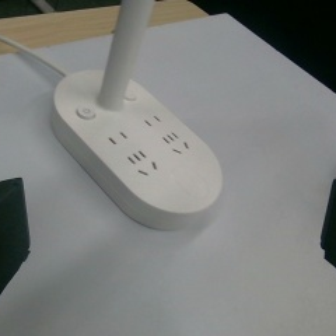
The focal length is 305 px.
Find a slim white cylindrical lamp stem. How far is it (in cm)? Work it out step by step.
Pixel: (126, 48)
Opposite edges: (110, 49), (136, 56)
Size in pixels = sqrt((136 - 110)^2 + (56 - 49)^2) = 27 px
True size: about 2.0 cm
Distance from the camera = focal length * true size / size in pixels = 305 * 2.0 / 27 = 22.6 cm
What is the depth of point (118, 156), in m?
0.246
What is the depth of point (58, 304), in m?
0.195
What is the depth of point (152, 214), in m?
0.234
